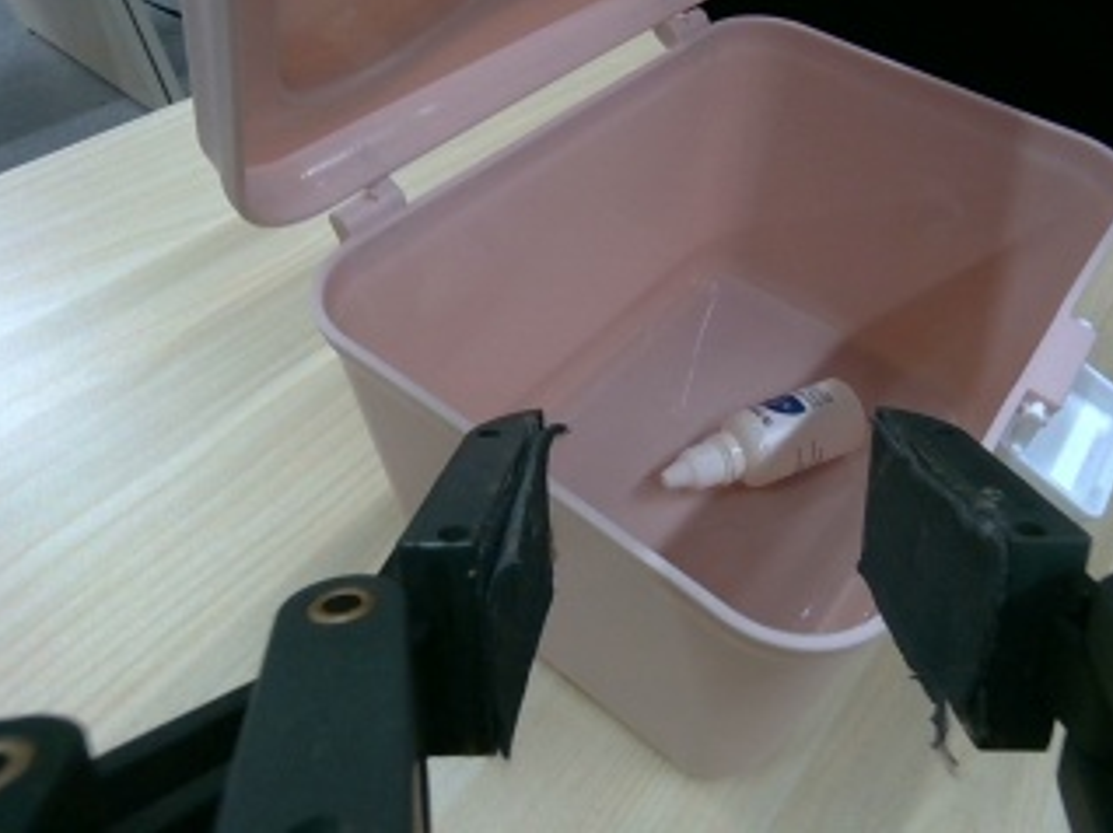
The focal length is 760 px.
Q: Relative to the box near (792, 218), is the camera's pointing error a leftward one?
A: yes
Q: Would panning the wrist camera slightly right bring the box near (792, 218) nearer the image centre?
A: yes
